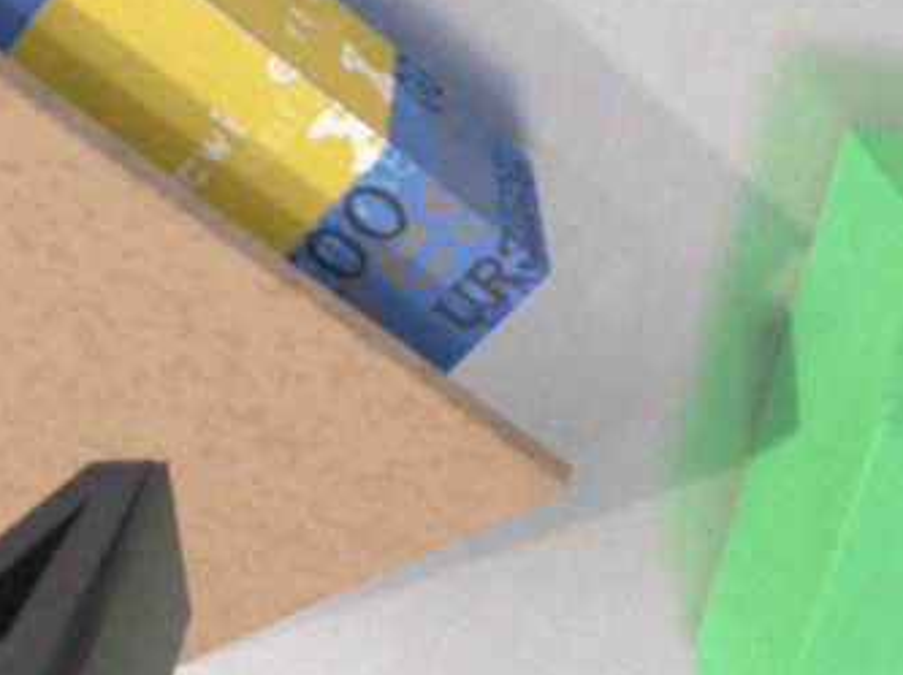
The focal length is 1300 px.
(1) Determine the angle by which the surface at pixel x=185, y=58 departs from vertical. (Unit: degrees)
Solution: 90 deg
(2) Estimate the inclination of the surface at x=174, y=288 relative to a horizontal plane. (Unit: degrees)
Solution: 24 deg
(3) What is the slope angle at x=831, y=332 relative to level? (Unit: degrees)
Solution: 90 deg
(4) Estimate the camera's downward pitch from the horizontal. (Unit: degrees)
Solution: 59 deg
